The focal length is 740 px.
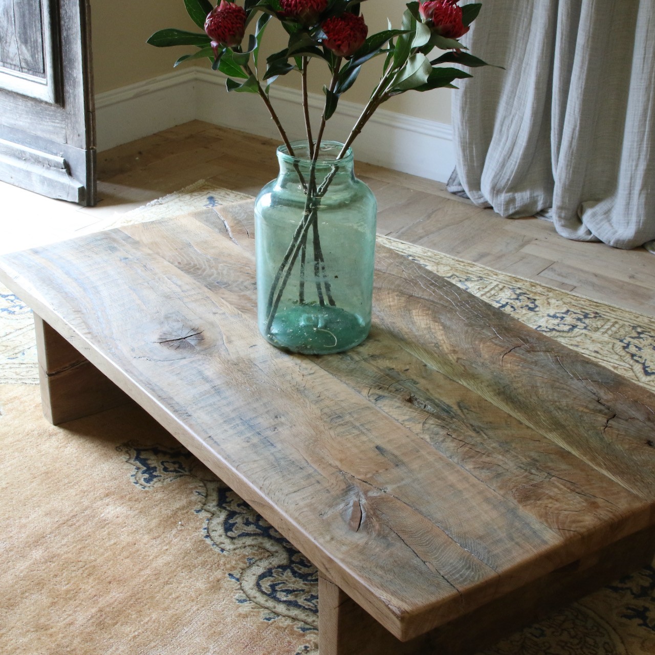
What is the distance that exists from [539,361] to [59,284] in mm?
760

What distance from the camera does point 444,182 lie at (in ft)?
9.12

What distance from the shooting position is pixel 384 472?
2.78 feet

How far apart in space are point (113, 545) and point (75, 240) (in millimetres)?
555

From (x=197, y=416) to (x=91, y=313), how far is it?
1.03 ft

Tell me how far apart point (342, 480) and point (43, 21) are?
81.7 inches

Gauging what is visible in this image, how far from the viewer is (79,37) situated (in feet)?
7.45

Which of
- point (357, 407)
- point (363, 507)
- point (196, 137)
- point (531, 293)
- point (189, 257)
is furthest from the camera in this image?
point (196, 137)

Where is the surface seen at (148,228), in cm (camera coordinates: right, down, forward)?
(-34, -19, 141)

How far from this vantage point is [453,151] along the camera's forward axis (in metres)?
2.71

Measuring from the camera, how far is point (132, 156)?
9.59ft

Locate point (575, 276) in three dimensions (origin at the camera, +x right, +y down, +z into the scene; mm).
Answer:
(715, -147, 2141)

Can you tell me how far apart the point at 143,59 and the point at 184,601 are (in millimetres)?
2497

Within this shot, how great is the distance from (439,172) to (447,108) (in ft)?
0.77

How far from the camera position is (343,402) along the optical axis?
96cm

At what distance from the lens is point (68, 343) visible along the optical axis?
1.35 meters

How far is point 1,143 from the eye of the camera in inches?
104

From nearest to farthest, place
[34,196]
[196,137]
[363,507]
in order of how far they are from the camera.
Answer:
1. [363,507]
2. [34,196]
3. [196,137]

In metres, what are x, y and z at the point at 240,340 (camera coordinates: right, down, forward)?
(-0.13, 0.02, 1.09)

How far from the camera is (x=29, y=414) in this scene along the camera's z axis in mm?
1466

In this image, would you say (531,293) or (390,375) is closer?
(390,375)

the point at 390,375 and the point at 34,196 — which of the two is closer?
the point at 390,375

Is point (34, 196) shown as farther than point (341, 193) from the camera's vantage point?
Yes
